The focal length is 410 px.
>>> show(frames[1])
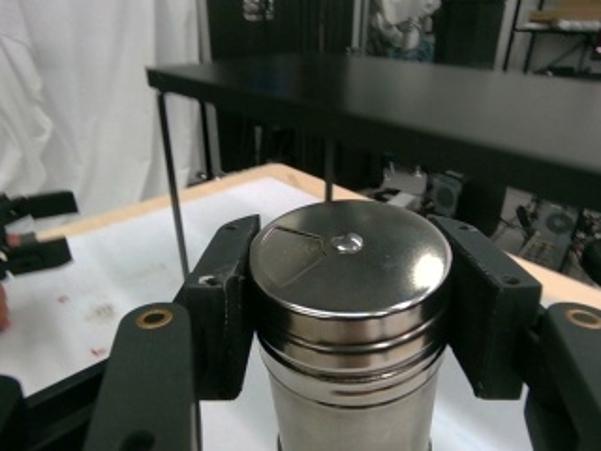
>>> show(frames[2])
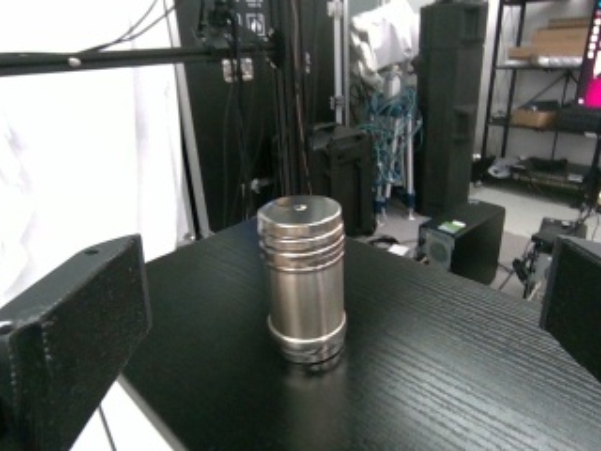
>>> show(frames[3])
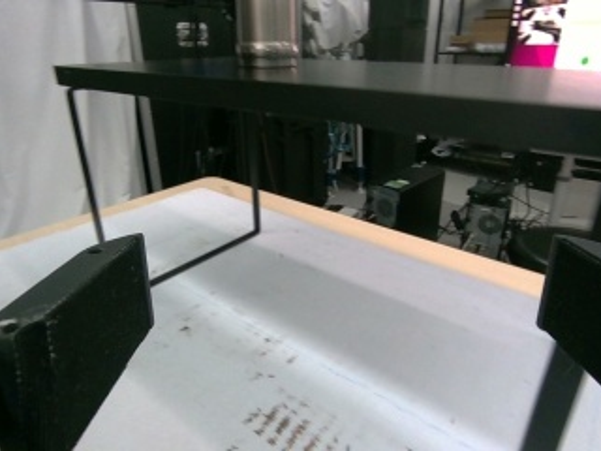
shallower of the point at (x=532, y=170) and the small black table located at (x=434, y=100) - The small black table located at (x=434, y=100).
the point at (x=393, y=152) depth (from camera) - 2.45 metres.
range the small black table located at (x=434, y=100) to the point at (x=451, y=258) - 0.39 metres.
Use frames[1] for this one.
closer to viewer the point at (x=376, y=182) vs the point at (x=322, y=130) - The point at (x=322, y=130).
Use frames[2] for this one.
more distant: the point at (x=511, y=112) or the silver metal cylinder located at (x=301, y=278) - The point at (x=511, y=112).
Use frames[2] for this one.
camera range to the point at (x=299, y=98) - 1.32 metres.
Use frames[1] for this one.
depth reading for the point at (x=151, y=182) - 1.81 metres.
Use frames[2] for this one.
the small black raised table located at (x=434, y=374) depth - 0.20 metres.
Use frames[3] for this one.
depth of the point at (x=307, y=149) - 2.18 metres.
